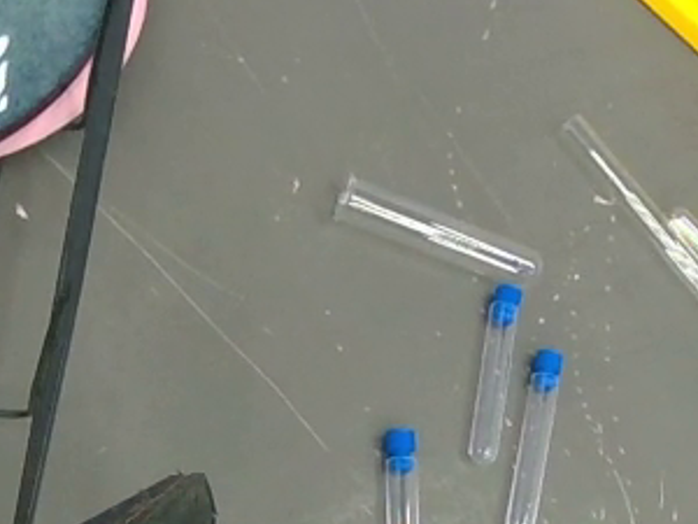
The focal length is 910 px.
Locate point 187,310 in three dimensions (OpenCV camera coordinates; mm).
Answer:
(-65, 21, 381)

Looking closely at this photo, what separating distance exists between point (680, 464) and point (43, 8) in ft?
1.09

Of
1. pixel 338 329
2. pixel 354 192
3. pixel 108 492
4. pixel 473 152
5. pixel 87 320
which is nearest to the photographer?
pixel 108 492

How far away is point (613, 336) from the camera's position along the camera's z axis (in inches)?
17.11

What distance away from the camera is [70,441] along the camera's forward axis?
1.139ft

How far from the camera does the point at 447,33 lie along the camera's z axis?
48.1 centimetres

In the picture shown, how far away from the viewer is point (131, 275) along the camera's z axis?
380 mm

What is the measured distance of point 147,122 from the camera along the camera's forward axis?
0.41m

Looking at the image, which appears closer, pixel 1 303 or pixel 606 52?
pixel 1 303

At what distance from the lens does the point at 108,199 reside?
1.286 ft

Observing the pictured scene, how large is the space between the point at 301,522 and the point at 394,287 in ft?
0.37

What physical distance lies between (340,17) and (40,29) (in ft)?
0.53

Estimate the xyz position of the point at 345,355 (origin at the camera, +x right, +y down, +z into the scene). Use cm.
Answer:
(-0.1, 4.0, 39.2)

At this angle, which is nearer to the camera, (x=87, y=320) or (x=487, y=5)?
(x=87, y=320)

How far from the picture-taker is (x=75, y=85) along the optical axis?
1.179ft

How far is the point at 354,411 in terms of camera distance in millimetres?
383

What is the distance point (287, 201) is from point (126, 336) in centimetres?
9.4

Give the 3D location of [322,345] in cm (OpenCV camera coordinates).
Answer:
(-1.1, 3.6, 39.1)

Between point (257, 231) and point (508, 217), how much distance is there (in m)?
0.12

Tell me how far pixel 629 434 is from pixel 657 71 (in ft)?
0.72

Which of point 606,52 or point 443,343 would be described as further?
point 606,52

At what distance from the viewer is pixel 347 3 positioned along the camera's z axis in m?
0.47

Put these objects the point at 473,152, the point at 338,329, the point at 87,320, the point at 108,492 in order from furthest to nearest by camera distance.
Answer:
the point at 473,152 > the point at 338,329 > the point at 87,320 > the point at 108,492
